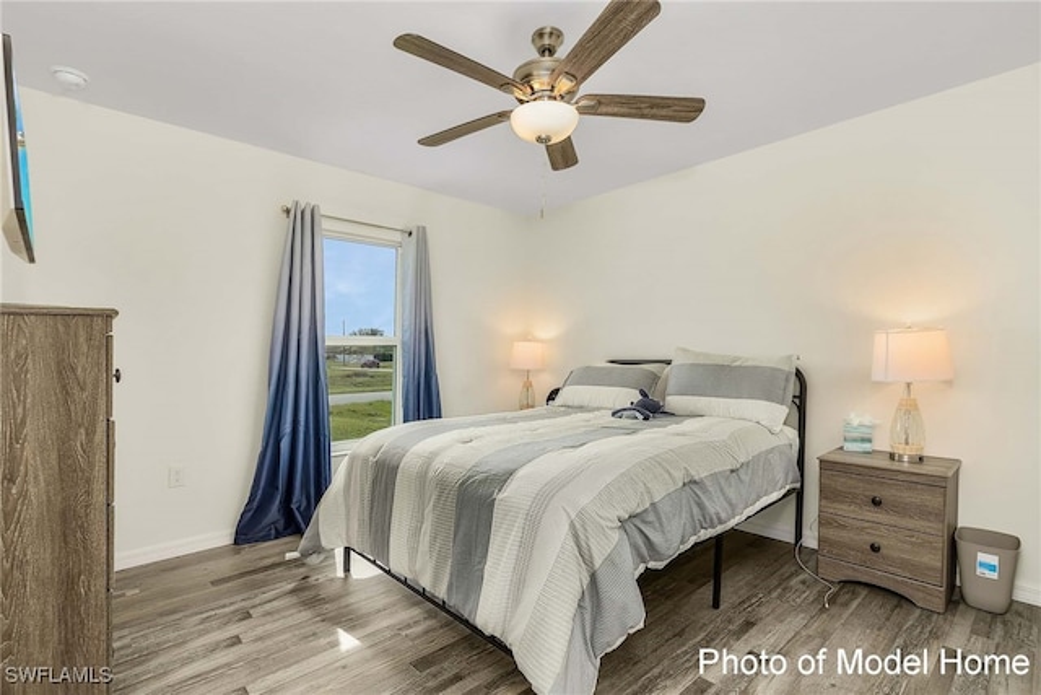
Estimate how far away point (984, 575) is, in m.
2.230
